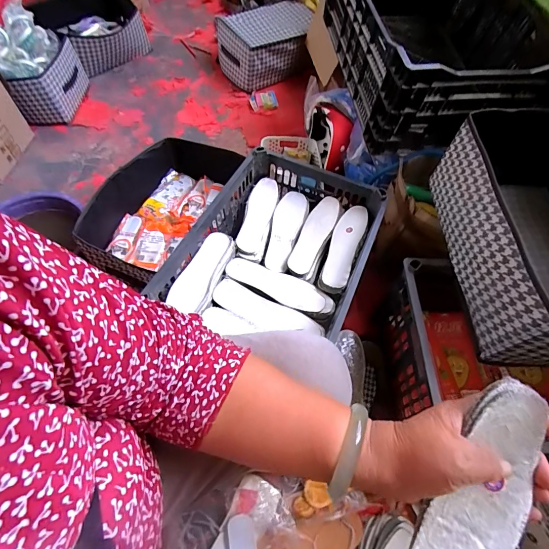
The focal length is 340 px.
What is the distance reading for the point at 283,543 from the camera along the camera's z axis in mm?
655

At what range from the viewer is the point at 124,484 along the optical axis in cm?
25.6

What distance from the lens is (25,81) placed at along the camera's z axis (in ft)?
3.84

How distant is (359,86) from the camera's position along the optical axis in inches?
33.26

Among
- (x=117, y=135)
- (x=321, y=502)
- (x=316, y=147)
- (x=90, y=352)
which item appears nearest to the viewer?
(x=90, y=352)

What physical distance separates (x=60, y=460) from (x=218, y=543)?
59.9 cm

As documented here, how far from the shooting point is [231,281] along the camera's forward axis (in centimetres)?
73.7

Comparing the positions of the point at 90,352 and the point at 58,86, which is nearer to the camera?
the point at 90,352

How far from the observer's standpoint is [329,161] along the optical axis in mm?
1048

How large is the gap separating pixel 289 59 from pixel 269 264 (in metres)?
1.06

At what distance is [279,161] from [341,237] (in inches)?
9.59

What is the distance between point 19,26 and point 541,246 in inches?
69.90

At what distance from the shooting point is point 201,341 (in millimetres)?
323

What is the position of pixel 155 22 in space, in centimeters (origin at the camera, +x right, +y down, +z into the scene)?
(-61.4, -130.8, 172.8)

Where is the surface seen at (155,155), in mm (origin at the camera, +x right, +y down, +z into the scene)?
(-338, -341, 971)

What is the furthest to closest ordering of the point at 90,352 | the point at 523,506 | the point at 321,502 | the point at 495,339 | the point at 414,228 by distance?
1. the point at 414,228
2. the point at 321,502
3. the point at 495,339
4. the point at 523,506
5. the point at 90,352

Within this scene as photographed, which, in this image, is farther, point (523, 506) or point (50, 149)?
point (50, 149)

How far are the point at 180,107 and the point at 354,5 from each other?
79.1 cm

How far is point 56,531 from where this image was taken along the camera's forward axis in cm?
18.9

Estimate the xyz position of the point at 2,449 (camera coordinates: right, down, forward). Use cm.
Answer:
(-12.5, 8.0, 16.3)

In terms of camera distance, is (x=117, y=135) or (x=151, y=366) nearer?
(x=151, y=366)

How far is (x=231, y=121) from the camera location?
1320 millimetres

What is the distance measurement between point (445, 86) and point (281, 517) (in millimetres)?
902
